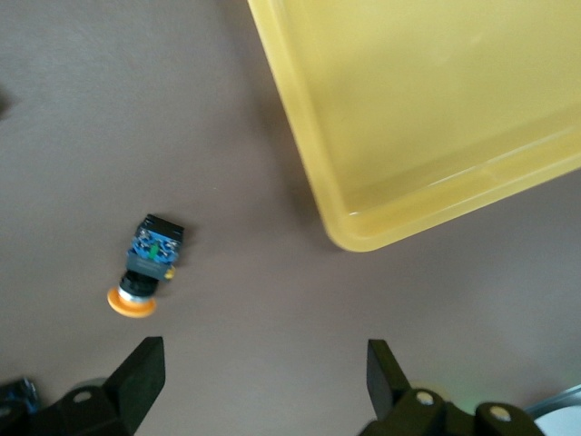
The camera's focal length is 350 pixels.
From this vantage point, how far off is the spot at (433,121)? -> About 30 cm from the camera.
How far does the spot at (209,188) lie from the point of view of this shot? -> Looks like 29 cm.
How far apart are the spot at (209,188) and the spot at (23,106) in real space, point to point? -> Straight line: 14 cm.
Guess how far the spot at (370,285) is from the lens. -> 35 cm.
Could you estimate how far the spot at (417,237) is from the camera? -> Close to 34 cm.
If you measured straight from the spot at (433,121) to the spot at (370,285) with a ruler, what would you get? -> Straight line: 16 cm.
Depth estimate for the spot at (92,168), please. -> 27 cm.
